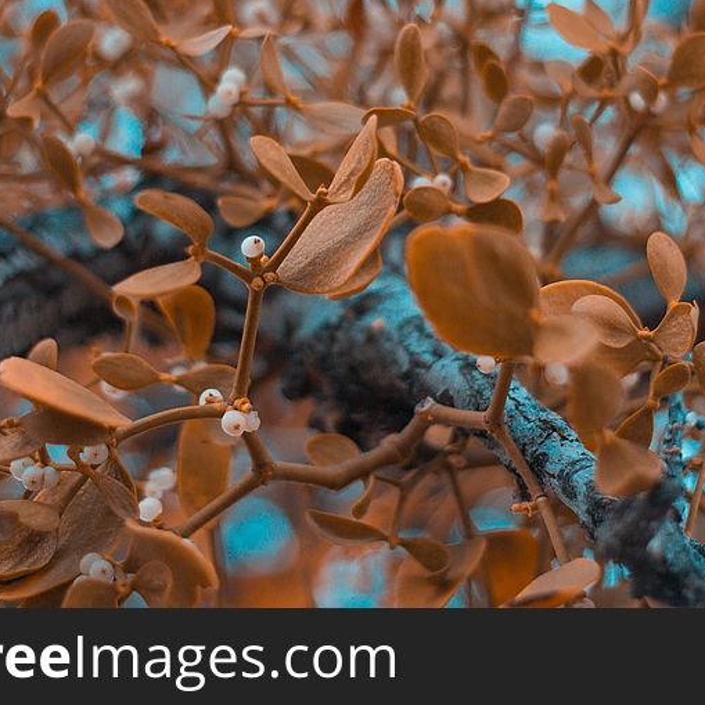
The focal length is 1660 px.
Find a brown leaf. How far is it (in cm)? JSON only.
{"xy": [342, 234], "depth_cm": 31.2}
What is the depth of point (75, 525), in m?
0.33
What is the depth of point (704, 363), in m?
0.32
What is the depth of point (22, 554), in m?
0.32
